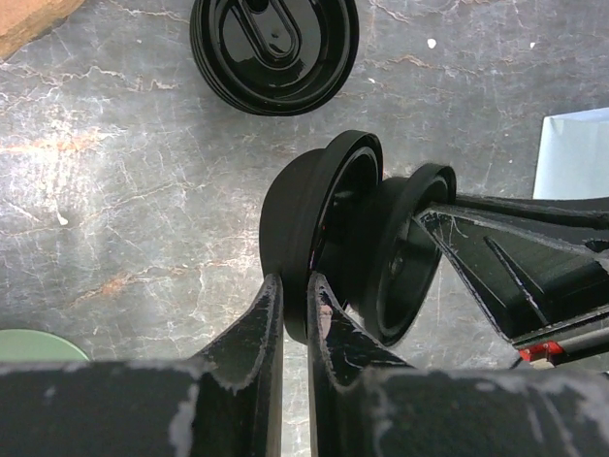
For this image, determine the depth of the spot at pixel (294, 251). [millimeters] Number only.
140
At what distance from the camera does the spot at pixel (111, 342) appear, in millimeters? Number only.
309
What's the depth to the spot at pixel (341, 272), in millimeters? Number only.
185
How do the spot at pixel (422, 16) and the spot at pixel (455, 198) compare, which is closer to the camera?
spot at pixel (455, 198)
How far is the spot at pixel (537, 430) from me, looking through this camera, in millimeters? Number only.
30
